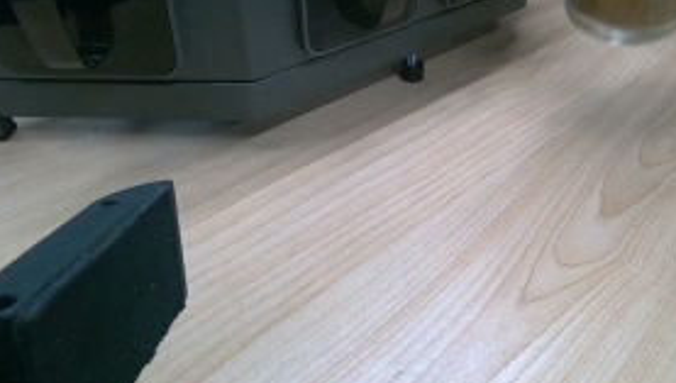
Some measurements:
farther from camera: point (x=13, y=250) or point (x=220, y=135)? Tell me briefly.
Point (x=220, y=135) lies farther out.

i need the depth for point (x=125, y=252)
Tell me briefly.
3.2 inches.

Need the farther of point (x=262, y=52) and point (x=64, y=291) from the camera. Tell me briefly.
Point (x=262, y=52) is further away.

is the camera less than 16 inches away from point (x=52, y=159)
Yes

In this picture, how far from the camera is point (x=379, y=130)? Tell me briefly.
Looks like 12.4 inches.

For the log: distance between point (x=64, y=291) and point (x=52, y=159)? Tell me briefly.
Approximately 9.7 inches.

